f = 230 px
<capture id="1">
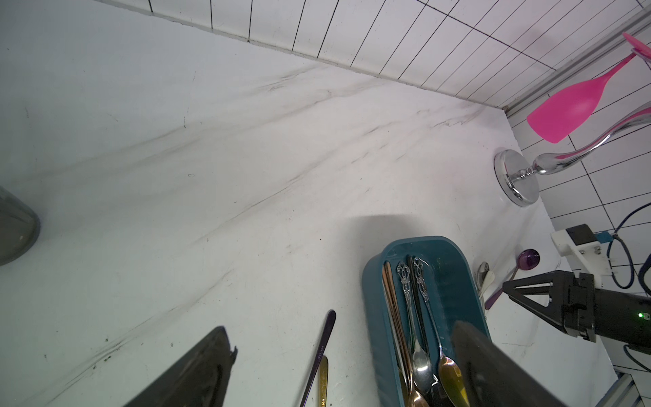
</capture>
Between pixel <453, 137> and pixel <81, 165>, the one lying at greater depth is pixel <453, 137>.
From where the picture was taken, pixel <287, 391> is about 25 centimetres away.
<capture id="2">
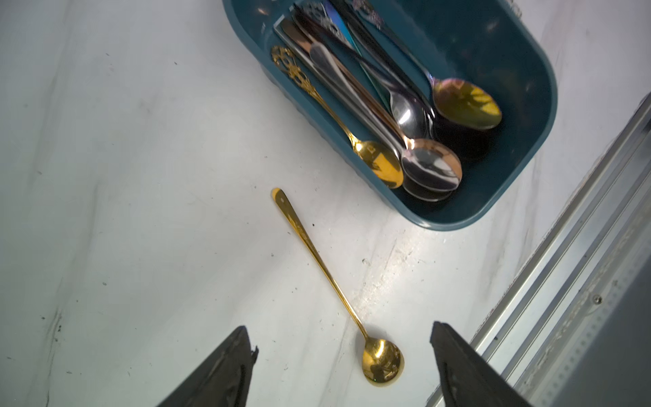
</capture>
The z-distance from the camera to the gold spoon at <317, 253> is 21 centimetres.
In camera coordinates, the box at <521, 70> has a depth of 18 centimetres.
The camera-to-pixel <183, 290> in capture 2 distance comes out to 20 centimetres.
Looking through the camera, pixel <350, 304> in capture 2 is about 22 centimetres away.
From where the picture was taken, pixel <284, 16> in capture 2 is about 20 centimetres away.
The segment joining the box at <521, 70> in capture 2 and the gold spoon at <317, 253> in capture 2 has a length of 21 centimetres.
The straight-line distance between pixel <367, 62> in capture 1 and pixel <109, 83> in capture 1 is 41 centimetres.
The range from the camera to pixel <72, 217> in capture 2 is 18 centimetres.
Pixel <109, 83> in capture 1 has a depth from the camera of 27 centimetres.
